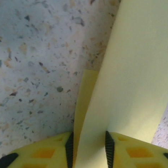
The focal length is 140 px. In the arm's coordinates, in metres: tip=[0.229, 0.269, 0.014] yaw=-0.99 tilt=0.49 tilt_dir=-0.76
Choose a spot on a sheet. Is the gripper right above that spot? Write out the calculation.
Sheet: at (144, 71)
Going straight down, the gripper lands at: (89, 138)
Gap right in the image ≈ 0.047 m
Gap up in the image ≈ 0.040 m
Image right, in the arm's axes = (cos(yaw), sin(yaw)) = (cos(-0.99), sin(-0.99)) = (0.549, -0.836)
Image up, in the arm's axes = (-sin(yaw), cos(yaw)) = (0.836, 0.549)
Move = gap right * image right + gap up * image up = 0.047 * (0.549, -0.836) + 0.040 * (0.836, 0.549) = (0.059, -0.017) m
Goal = tip + move = (0.229, 0.269) + (0.059, -0.017) = (0.288, 0.252) m
Distance to move = sqrt(0.059^2 + (-0.017)^2) = 0.061 m
Lined up (within 0.02 m)? 0.061 >= 0.02, so no
